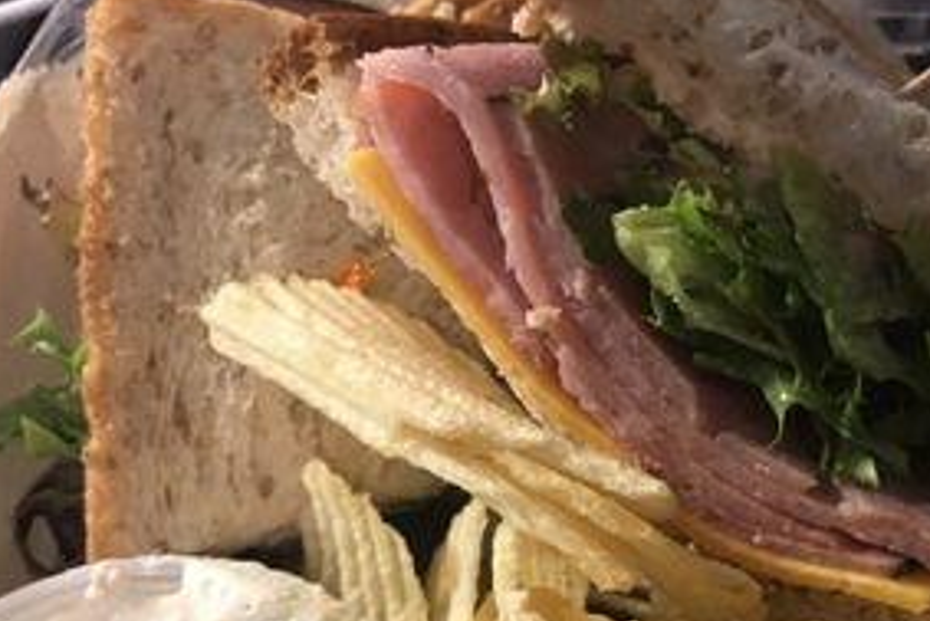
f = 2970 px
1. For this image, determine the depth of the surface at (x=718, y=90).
40.1cm.
